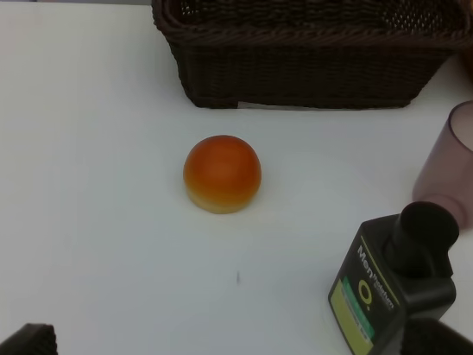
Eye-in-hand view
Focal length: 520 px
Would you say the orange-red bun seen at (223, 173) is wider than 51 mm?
yes

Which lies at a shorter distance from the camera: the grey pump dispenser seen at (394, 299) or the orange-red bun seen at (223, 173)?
the grey pump dispenser

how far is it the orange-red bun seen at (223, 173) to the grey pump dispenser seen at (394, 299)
17.1 cm

